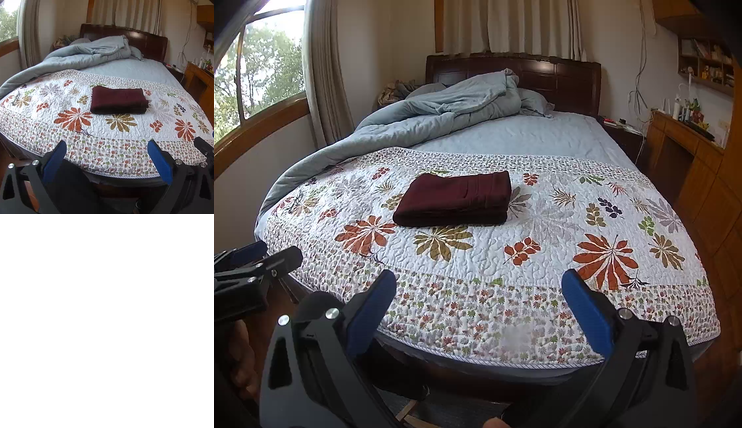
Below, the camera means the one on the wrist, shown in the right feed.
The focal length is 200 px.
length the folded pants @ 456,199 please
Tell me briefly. The estimate for the length of the folded pants @ 456,199 is 30.0 cm.
